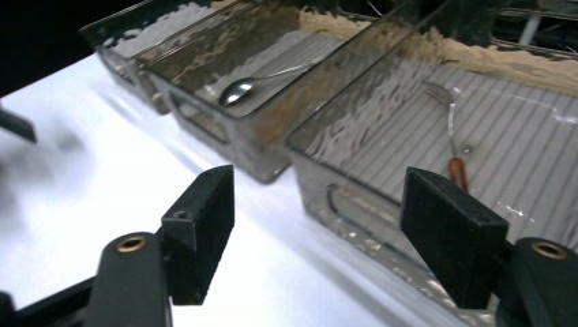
### What's the camera's distance to the point at column 107, row 153?
A. 179 mm
B. 330 mm
B

### What's the camera's distance to the point at column 398, row 128?
A. 175 mm
B. 433 mm
C. 111 mm
D. 275 mm
D

### What's the camera's distance to the point at column 40, row 230?
A. 56 mm
B. 123 mm
C. 26 mm
D. 271 mm
D

### What's the camera's distance to the point at column 270, row 211?
A. 141 mm
B. 240 mm
B

### What's the camera's distance to the point at column 487, row 91?
A. 290 mm
B. 151 mm
A

### What's the camera's distance to the point at column 184, row 94?
A. 121 mm
B. 245 mm
B

### How far back from the lens is the point at column 401, row 14?
A. 70 mm
B. 592 mm
C. 291 mm
D. 143 mm
C

